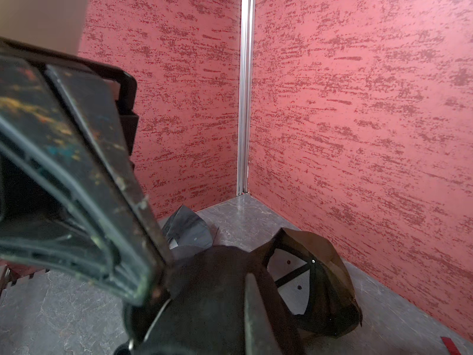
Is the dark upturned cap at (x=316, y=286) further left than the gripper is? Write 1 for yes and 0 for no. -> 0
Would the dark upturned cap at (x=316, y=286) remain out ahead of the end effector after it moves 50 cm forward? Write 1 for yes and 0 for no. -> 0
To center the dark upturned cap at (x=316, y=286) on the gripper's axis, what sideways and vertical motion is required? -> 16.1 cm to the right, then 32.9 cm down
